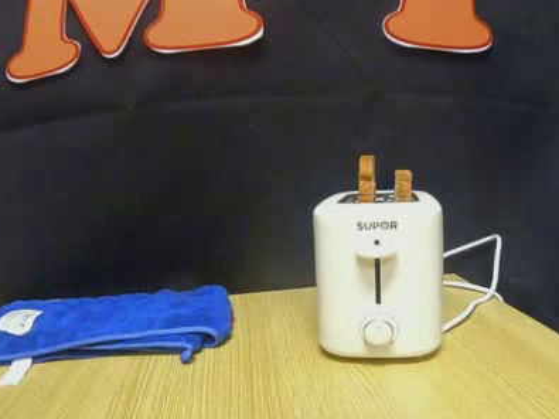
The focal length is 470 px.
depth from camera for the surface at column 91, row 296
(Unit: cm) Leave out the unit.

68.5

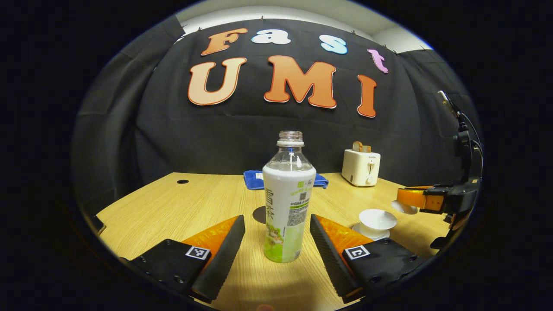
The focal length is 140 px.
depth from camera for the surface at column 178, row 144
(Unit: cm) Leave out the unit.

56.5

